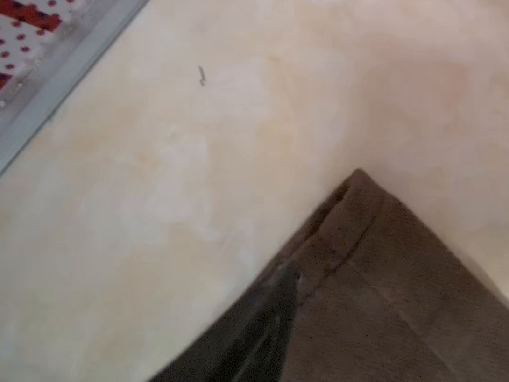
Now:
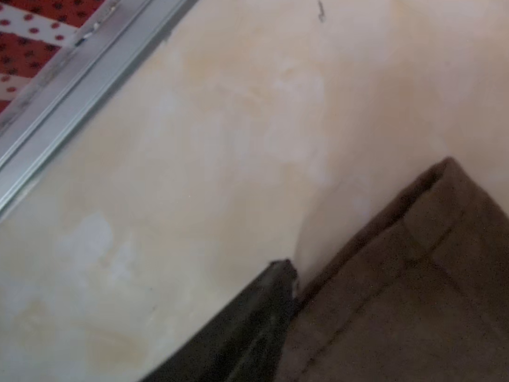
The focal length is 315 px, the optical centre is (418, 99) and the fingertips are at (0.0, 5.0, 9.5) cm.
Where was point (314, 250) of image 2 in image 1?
[203, 307]
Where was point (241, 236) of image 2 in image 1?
[130, 302]
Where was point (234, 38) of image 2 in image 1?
[118, 109]
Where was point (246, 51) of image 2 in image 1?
[131, 120]
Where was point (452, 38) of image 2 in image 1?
[325, 89]
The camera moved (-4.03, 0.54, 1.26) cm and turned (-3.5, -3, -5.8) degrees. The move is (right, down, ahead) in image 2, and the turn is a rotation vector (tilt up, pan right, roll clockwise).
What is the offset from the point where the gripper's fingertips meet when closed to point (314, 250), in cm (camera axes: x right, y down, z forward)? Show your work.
Same point in image 1: (203, 307)
Lens distortion: small
Without the rotation = (203, 307) rotated by (3.5, 3, 5.8) degrees = (216, 254)
Disparity in x = 216 - 314 = -98 px
Pixels from centre = 216 - 418 = -202 px
Depth = (focal length * move right - pixels from centre * move ahead) / disparity = (315 * (-4.03) - (-202) * 1.26) / (-98) = (-1269.45 - (-254.52)) / (-98) = -1014.93 / (-98) = 10.4 cm
Right of the camera ~ -3.4 cm
Down from the camera ~ 4.7 cm
Offset = (right, down, depth) - fingertips = (-3.4, 4.7, 10.4) - (0.0, 5.0, 9.5) = (-3.4, -0.3, 0.9) cm
Between the fingers? maybe
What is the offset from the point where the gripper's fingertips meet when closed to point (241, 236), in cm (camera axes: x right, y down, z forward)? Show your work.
Same point in image 1: (130, 302)
Lens distortion: small
Without the rotation = (130, 302) rotated by (3.5, 3, 5.8) degrees = (151, 241)
Disparity in x = 151 - 241 = -90 px
Pixels from centre = 151 - 418 = -267 px
Depth = (focal length * move right - pixels from centre * move ahead) / disparity = (315 * (-4.03) - (-267) * 1.26) / (-90) = (-1269.45 - (-336.42)) / (-90) = -933.03 / (-90) = 10.4 cm
Right of the camera ~ -5.8 cm
Down from the camera ~ 4.2 cm
Offset = (right, down, depth) - fingertips = (-5.8, 4.2, 10.4) - (0.0, 5.0, 9.5) = (-5.8, -0.8, 0.9) cm
Between the fingers? no
